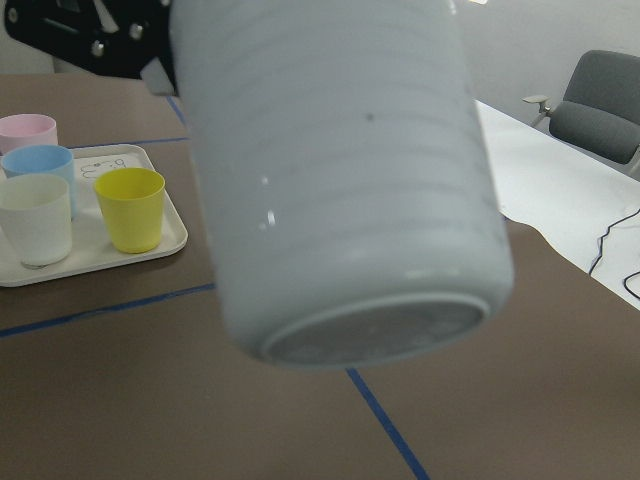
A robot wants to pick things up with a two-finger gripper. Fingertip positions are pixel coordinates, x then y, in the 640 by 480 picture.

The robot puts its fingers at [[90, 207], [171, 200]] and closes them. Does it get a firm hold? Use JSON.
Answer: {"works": true}

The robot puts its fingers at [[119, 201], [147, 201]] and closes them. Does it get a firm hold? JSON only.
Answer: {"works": false, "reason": "too_narrow"}

